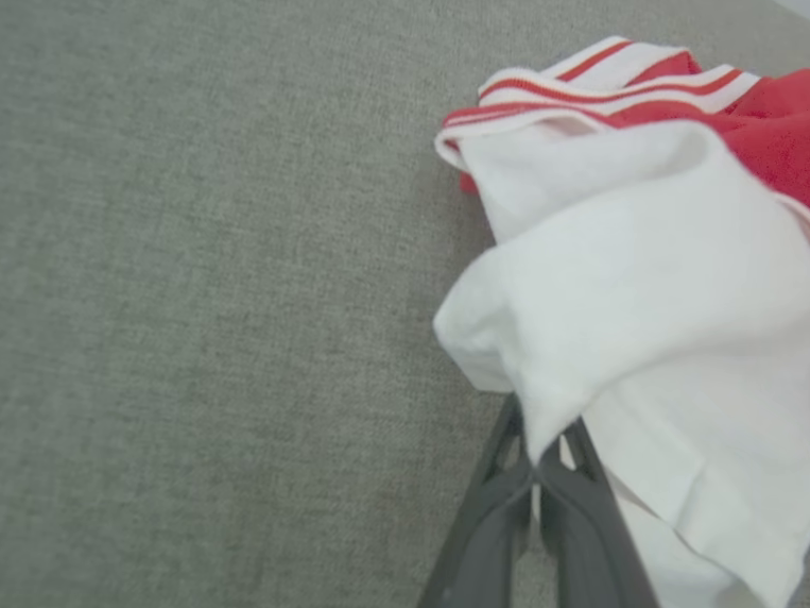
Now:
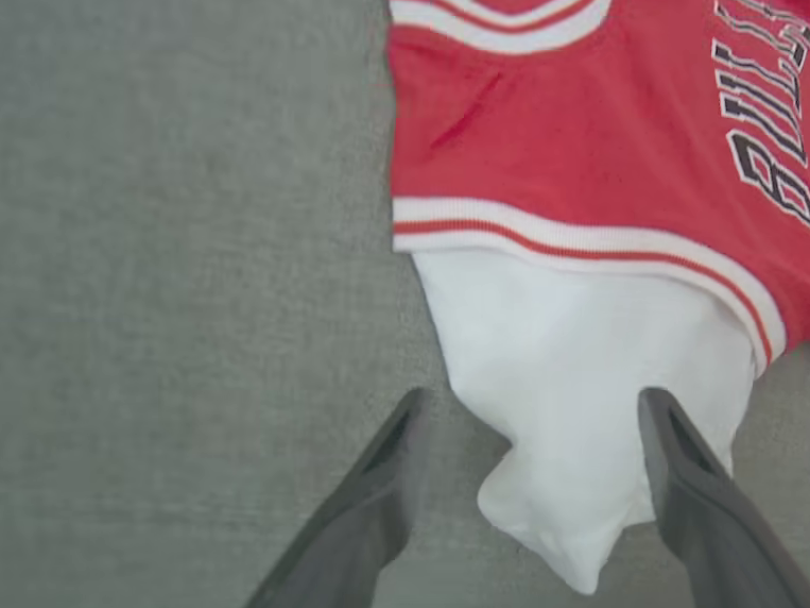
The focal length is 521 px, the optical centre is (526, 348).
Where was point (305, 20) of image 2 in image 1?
[161, 537]
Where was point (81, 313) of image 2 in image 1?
out of view
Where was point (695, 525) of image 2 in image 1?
on the gripper
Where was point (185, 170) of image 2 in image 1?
out of view
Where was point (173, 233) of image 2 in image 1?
out of view
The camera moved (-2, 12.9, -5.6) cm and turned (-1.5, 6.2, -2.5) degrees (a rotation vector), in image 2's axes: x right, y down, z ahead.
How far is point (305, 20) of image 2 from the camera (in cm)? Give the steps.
Match in image 1: (161, 537)
Lens distortion: too large to triangulate
Depth by eye ≈ 15.1 cm
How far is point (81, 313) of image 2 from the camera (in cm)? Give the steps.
Match in image 1: out of view, so can't triangulate
Depth by eye ≈ 12.1 cm
